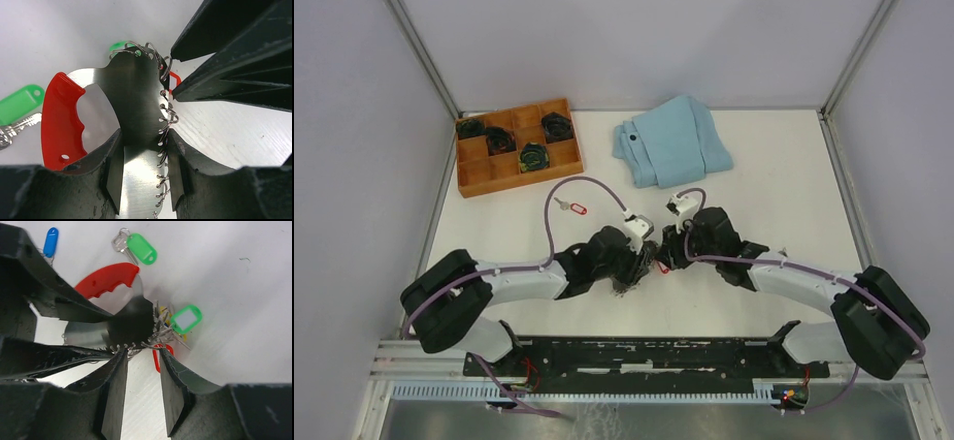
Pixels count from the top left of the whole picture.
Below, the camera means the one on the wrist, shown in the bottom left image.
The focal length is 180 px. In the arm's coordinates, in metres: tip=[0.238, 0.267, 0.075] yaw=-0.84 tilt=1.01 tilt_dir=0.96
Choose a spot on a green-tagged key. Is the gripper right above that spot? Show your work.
Green-tagged key: at (141, 248)
Where the gripper would land: (143, 351)
Gap right in the picture ≈ -0.023 m
Gap up in the picture ≈ 0.124 m
Picture right, in the arm's axes = (cos(yaw), sin(yaw)) = (cos(-0.84), sin(-0.84)) = (0.667, -0.745)
Picture up, in the arm's axes = (-sin(yaw), cos(yaw)) = (0.745, 0.667)
Move = gap right * picture right + gap up * picture up = -0.023 * (0.667, -0.745) + 0.124 * (0.745, 0.667) = (0.077, 0.100) m
New position = tip + move = (0.238, 0.267) + (0.077, 0.100) = (0.315, 0.367) m
Distance to move = sqrt(0.077^2 + 0.100^2) = 0.126 m
Lined up (within 0.02 m)? 0.126 >= 0.02, so no
